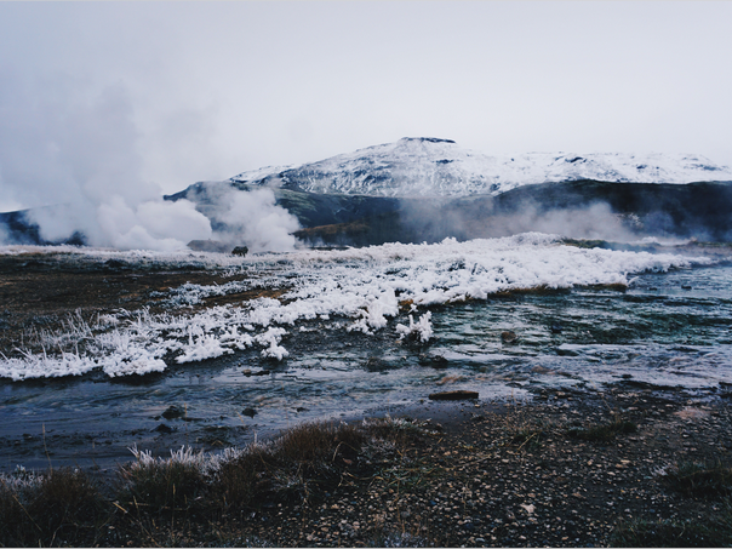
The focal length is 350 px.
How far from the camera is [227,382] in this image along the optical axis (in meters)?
6.43

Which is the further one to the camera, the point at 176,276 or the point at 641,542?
the point at 176,276

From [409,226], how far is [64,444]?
152 feet

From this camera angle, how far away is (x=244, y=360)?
24.4ft

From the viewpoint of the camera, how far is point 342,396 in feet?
19.1

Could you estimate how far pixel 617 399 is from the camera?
5.10 m

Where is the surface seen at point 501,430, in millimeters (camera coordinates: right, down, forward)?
(1668, 1936, 4362)

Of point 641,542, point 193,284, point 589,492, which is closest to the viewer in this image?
point 641,542

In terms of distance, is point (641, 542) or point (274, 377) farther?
point (274, 377)

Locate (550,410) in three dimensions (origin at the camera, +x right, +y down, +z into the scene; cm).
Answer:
(254, 187, 487)

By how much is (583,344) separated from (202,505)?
7.93 meters

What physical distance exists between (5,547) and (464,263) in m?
17.7

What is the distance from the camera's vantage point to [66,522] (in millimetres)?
2955

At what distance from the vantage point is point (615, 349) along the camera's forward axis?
7510mm

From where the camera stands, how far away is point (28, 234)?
5328cm

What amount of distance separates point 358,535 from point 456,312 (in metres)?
9.08

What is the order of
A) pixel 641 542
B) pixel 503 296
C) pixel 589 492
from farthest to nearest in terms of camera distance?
pixel 503 296, pixel 589 492, pixel 641 542

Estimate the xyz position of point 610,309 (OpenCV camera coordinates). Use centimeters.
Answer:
(749, 108, 1089)

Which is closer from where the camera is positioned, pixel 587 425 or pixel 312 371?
pixel 587 425

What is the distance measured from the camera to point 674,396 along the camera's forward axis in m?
5.08

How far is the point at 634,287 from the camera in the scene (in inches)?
560

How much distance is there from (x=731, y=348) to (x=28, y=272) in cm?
3335

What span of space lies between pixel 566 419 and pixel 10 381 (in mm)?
9613
